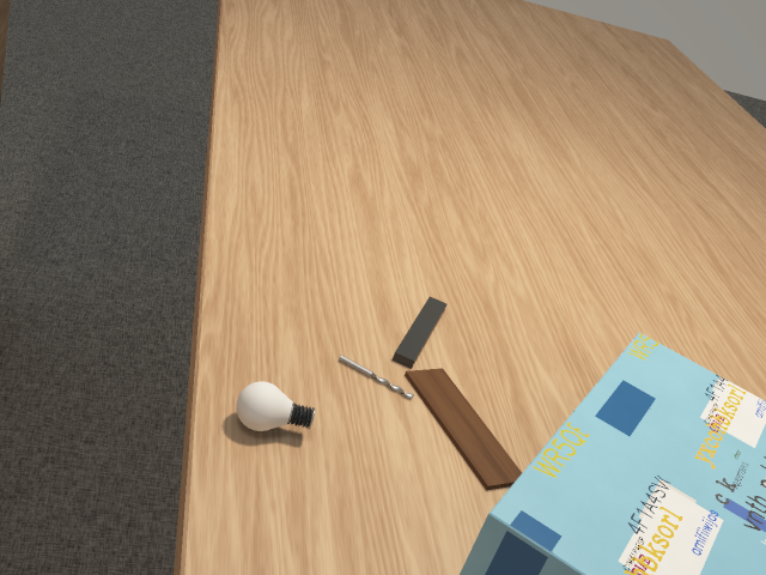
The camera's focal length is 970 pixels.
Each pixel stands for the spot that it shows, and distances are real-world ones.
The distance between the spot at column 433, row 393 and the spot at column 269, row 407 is 13.7 cm.
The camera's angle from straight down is 60°.
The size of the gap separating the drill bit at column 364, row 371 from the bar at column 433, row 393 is 0.6 cm.
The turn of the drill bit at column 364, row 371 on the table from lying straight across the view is 26°.
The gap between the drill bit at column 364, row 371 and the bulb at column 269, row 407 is 7.8 cm.
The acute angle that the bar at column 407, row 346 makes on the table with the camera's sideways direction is 72°.
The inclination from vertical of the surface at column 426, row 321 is 89°.
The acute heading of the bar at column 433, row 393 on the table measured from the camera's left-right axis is 63°.
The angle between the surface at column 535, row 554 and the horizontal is 90°.
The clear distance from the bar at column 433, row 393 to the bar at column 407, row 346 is 0.6 cm.
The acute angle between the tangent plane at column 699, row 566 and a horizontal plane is 0°.
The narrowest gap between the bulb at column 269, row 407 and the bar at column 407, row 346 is 10.9 cm.
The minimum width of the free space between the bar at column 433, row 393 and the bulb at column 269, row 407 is 9.4 cm.
